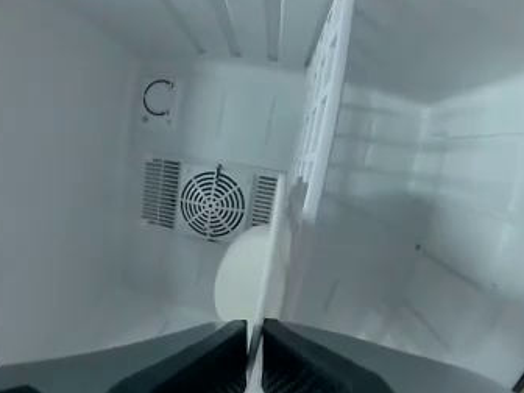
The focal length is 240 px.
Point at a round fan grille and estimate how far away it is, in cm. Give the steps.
Position in the image: (212, 203)
Endpoints: (191, 227), (235, 183)
Apparent size = √((235 - 191)² + (227 - 183)²) = 62 px
Actual size ≈ 8.0 cm
Depth = focal length · actual size / apparent size = 240 · 8.0 / 62 = 31.0 cm
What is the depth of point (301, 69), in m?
0.240
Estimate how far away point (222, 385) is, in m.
0.082
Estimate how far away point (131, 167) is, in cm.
29.1
